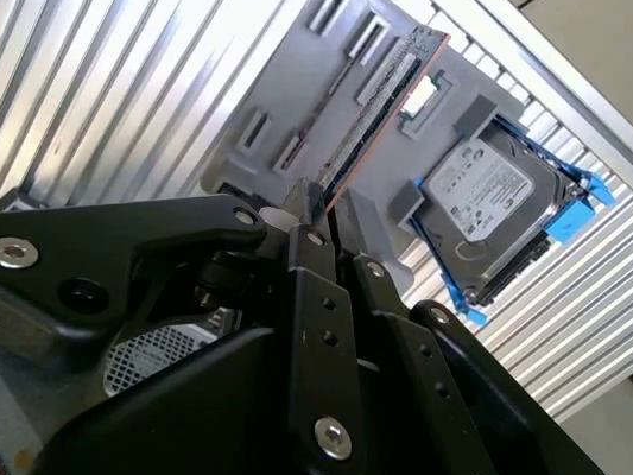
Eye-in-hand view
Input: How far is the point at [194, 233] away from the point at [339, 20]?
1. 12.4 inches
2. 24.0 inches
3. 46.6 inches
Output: 1
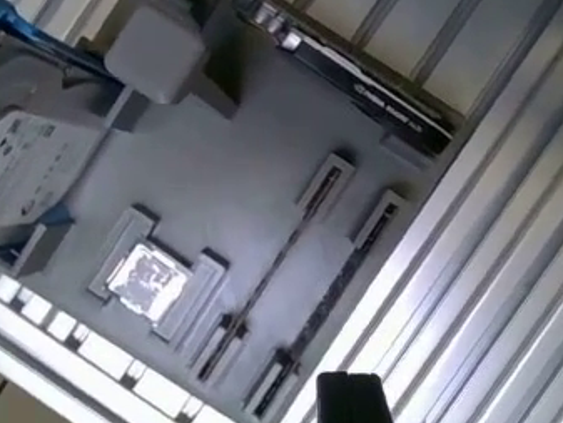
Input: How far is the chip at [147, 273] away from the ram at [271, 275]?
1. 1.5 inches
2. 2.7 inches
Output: 2
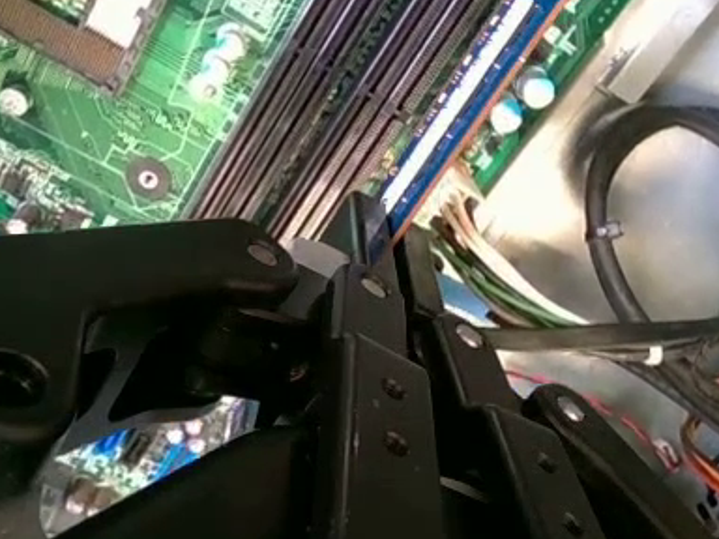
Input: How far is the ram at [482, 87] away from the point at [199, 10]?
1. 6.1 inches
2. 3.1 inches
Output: 2
